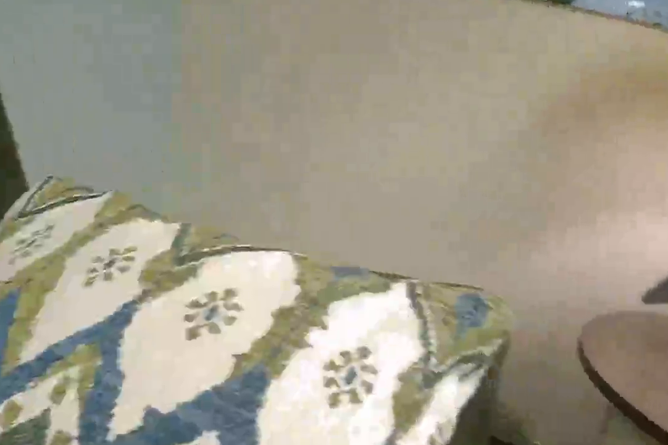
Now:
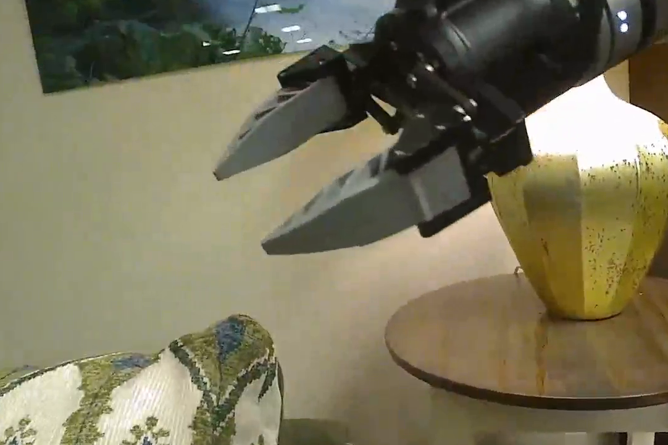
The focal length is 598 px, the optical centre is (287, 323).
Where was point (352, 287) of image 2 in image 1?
[540, 272]
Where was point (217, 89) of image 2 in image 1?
[490, 18]
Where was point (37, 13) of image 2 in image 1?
out of view
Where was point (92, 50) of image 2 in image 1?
out of view
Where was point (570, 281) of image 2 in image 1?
out of view
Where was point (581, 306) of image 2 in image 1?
out of view
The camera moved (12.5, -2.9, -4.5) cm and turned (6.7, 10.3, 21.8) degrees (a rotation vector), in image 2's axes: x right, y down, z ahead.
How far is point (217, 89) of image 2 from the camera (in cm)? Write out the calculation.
Match in image 1: (490, 18)
Lens distortion: too large to triangulate
Depth ≈ 142.1 cm
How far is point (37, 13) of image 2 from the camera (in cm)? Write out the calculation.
Match in image 1: out of view, so can't triangulate
Depth ≈ 138.5 cm
